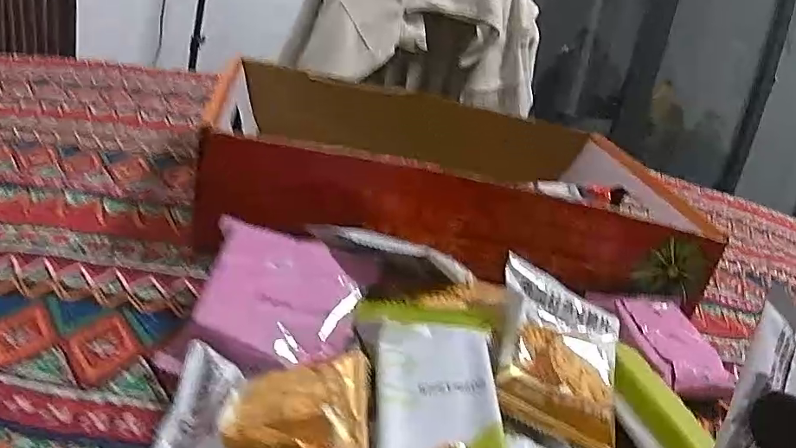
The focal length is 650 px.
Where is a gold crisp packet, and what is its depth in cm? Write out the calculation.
Pixel: (307, 416)
Opposite edges: (223, 413), (367, 416)
Size in the image = √((367 − 223)² + (416 − 413)²) = 144 px
True size ≈ 4.8 cm
Distance from the camera = focal length × true size ÷ size in the image = 650 × 4.8 ÷ 144 = 21.7 cm
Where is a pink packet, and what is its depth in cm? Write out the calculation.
Pixel: (279, 298)
Opposite edges: (201, 293), (351, 339)
Size in the image = √((351 − 201)² + (339 − 293)²) = 157 px
True size ≈ 6.1 cm
Distance from the camera = focal length × true size ÷ size in the image = 650 × 6.1 ÷ 157 = 25.3 cm
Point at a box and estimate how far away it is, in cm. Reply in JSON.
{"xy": [298, 150], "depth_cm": 31.3}
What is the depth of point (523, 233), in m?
0.34
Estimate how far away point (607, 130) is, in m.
2.19
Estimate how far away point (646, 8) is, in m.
1.89
